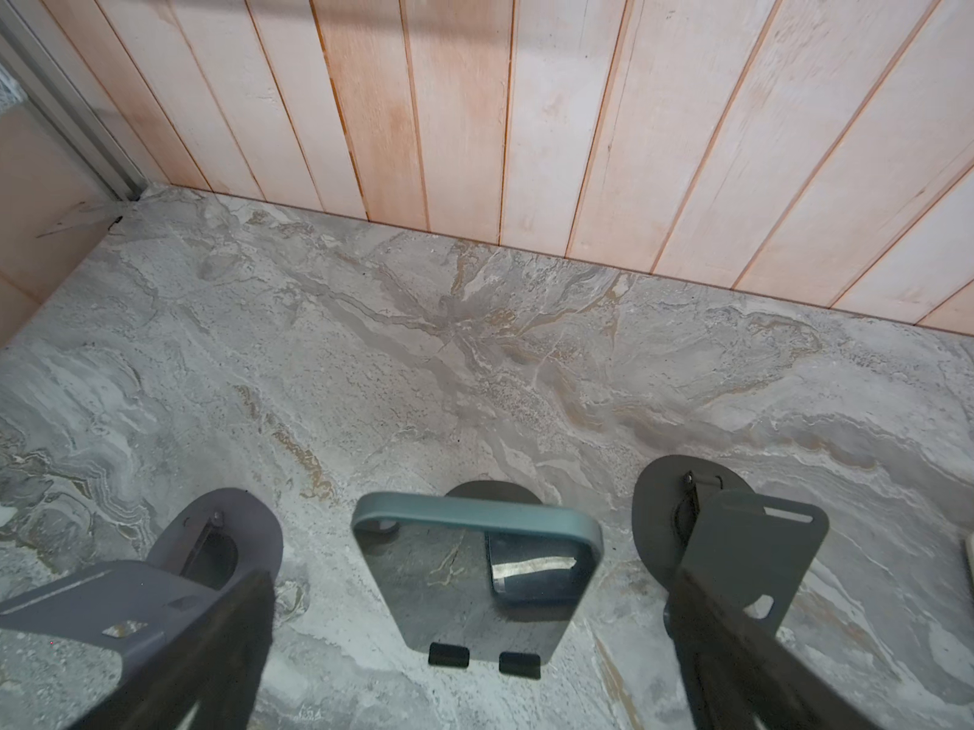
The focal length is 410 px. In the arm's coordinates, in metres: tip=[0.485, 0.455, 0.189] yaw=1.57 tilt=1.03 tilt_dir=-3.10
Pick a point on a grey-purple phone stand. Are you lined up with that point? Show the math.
Grey-purple phone stand: at (123, 606)
Spot straight below the gripper: (476, 602)
Error right in the picture ≈ -0.161 m
Error up in the picture ≈ 0.002 m
Picture right, in the arm's axes = (cos(yaw), sin(yaw)) = (cos(1.57), sin(1.57)) = (0.001, 1.000)
Picture up, in the arm's axes = (-sin(yaw), cos(yaw)) = (-1.000, 0.001)
Move = error right × picture right + error up × picture up = -0.161 × (0.001, 1.000) + 0.002 × (-1.000, 0.001) = (-0.002, -0.161) m
New position = tip + move = (0.485, 0.455) + (-0.002, -0.161) = (0.483, 0.294) m
Distance to move = √((-0.002)² + (-0.161)²) = 0.161 m
Lined up (within 0.02 m)? 0.161 ≥ 0.02, so no
